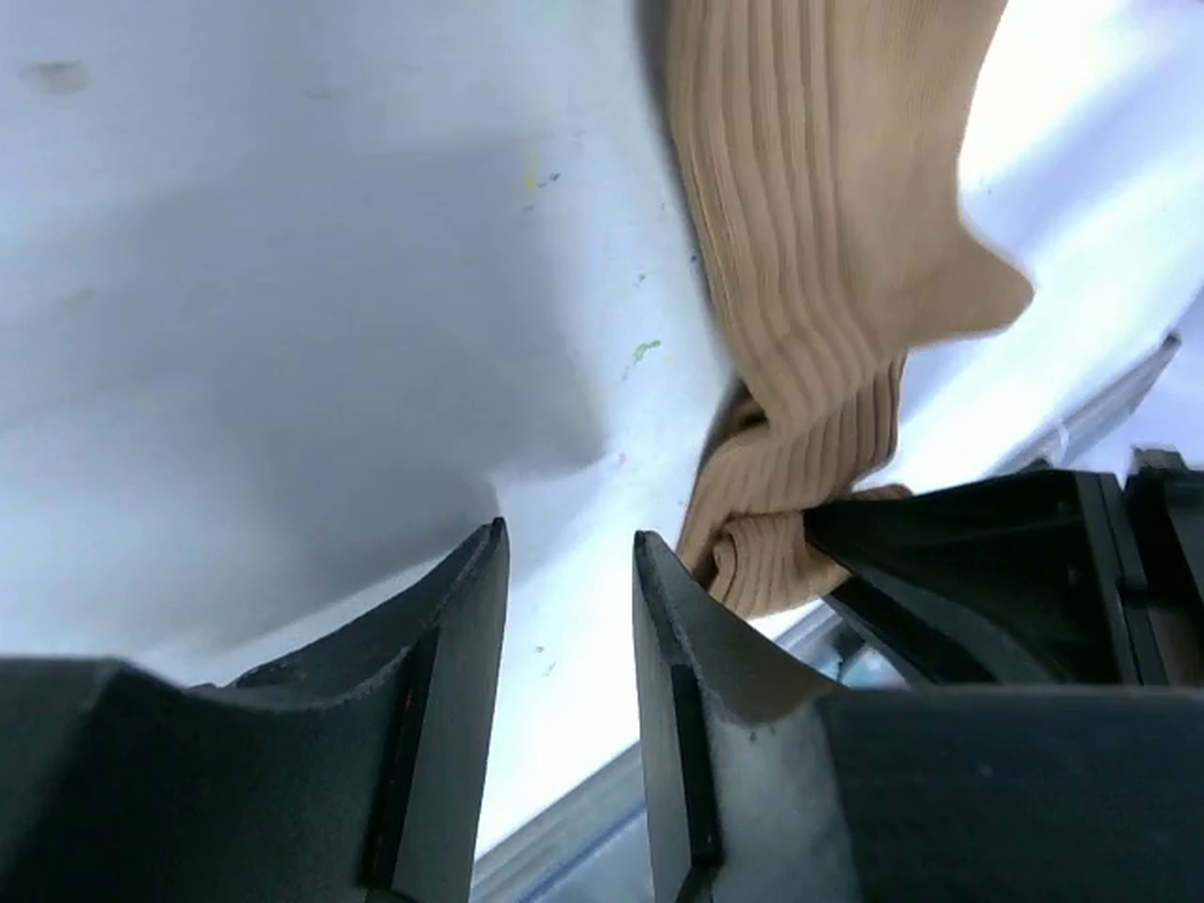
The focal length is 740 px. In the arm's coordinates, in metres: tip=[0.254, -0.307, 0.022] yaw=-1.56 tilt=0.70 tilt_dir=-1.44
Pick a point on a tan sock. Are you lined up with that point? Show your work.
Tan sock: at (817, 111)
Spot straight below the gripper: (529, 502)
Error right in the image ≈ 0.062 m
Error up in the image ≈ 0.068 m
Image right, in the arm's axes = (cos(yaw), sin(yaw)) = (cos(-1.56), sin(-1.56)) = (0.011, -1.000)
Image up, in the arm's axes = (-sin(yaw), cos(yaw)) = (1.000, 0.011)
Move = error right × image right + error up × image up = 0.062 × (0.011, -1.000) + 0.068 × (1.000, 0.011) = (0.069, -0.061) m
Goal = tip + move = (0.254, -0.307) + (0.069, -0.061) = (0.323, -0.368) m
Distance to move = √(0.069² + (-0.061)²) = 0.092 m
Lined up (within 0.02 m)? 0.092 ≥ 0.02, so no
